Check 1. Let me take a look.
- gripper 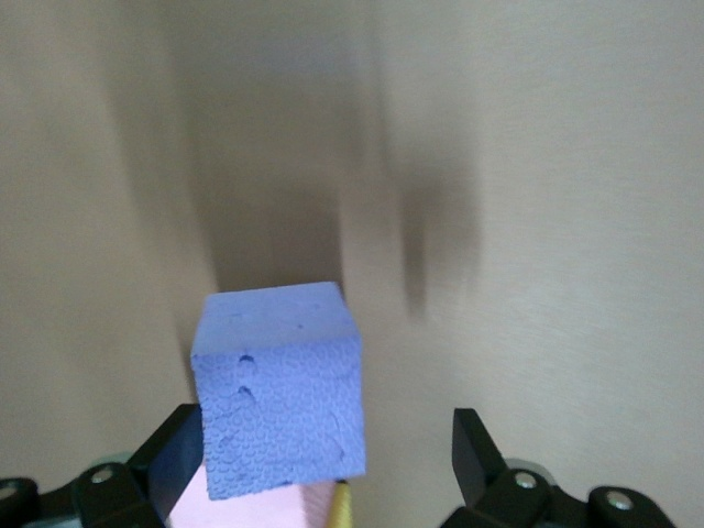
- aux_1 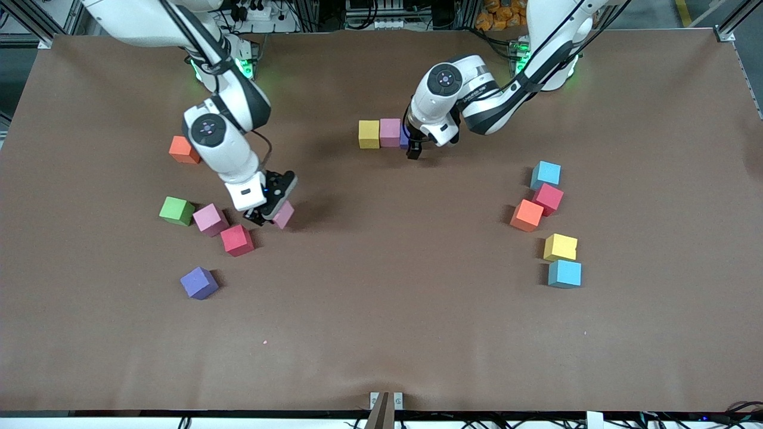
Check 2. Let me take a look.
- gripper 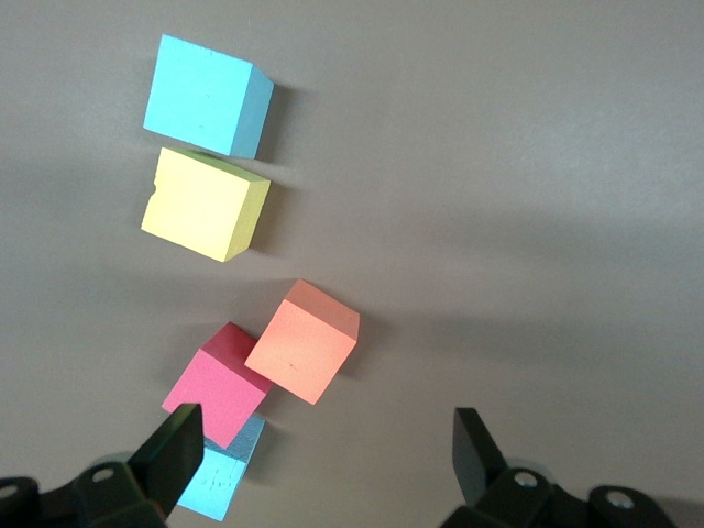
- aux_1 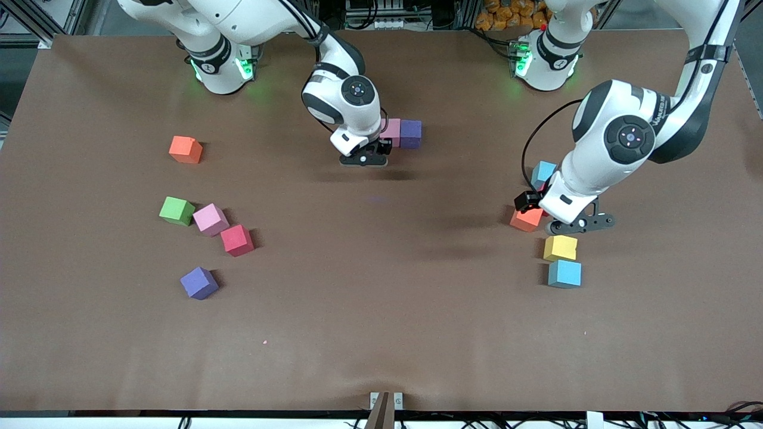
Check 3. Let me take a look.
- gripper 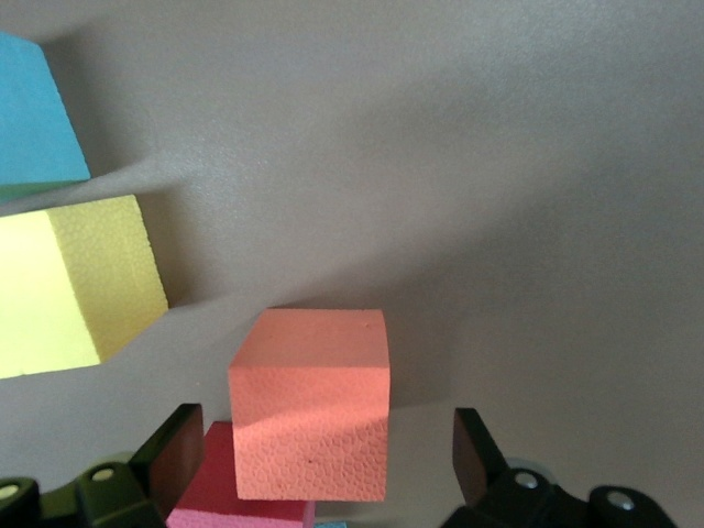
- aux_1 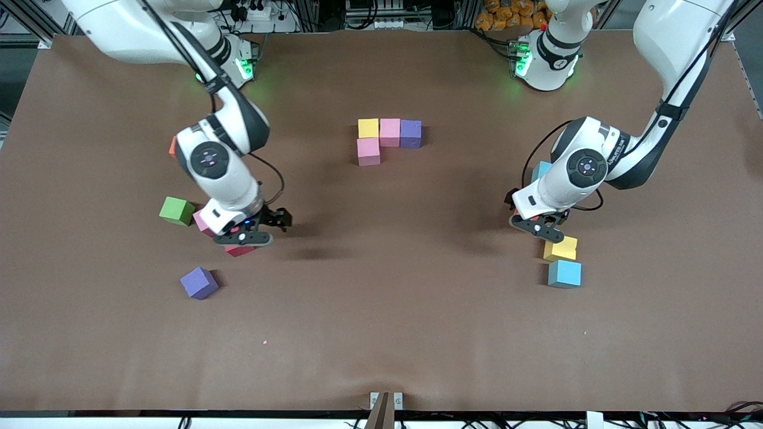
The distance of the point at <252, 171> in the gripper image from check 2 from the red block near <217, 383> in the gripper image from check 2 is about 16.6 centimetres.
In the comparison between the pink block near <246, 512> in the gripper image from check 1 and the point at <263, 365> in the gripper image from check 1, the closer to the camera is the point at <263, 365> in the gripper image from check 1.
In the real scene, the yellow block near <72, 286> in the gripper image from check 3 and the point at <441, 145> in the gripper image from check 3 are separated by 16.0 centimetres, point to point.
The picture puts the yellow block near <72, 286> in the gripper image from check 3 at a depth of 15.1 centimetres.
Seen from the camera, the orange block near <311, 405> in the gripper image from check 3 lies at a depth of 16.0 centimetres.
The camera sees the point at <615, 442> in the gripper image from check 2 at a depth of 38.0 centimetres.
